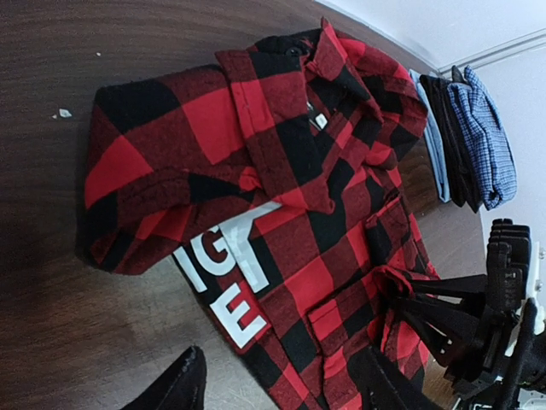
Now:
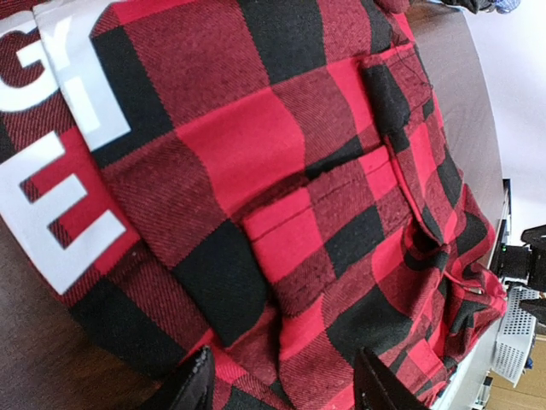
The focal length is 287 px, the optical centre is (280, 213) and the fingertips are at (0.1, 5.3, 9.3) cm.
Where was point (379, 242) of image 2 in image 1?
[371, 320]
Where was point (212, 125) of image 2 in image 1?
[296, 278]
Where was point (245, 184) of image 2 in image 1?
[309, 302]
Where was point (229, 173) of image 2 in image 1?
[302, 299]
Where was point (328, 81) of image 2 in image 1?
[345, 244]
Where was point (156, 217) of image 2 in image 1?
[277, 318]
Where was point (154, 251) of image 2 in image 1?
[275, 331]
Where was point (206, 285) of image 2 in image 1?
[290, 346]
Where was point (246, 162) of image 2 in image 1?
[309, 292]
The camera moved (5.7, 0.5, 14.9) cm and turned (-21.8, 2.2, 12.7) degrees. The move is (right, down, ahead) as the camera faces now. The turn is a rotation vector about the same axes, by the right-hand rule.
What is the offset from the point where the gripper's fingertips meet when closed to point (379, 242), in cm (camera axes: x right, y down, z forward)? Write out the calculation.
In image 1: (371, 320)
Lens distortion: too large to triangulate
Depth ≈ 12.8 cm
Right of the camera ≈ 4.6 cm
Down from the camera ≈ 1.3 cm
From the fingertips = (right, down, depth) - fingertips = (4.6, 1.3, 12.8) - (0.1, 5.3, 9.3) = (4.5, -4.0, 3.5) cm
Between the fingers? no
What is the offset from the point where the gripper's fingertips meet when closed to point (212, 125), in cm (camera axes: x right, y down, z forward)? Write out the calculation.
In image 1: (296, 278)
Lens distortion: too large to triangulate
Depth ≈ 8.1 cm
Right of the camera = (x - centre x) · depth / focal length = (212 - 280) · 8.1 / 287 = -1.9 cm
Down from the camera = (y - centre y) · depth / focal length = (125 - 213) · 8.1 / 287 = -2.5 cm
From the fingertips = (right, down, depth) - fingertips = (-1.9, -2.5, 8.1) - (0.1, 5.3, 9.3) = (-2.0, -7.8, -1.2) cm
Between the fingers? no
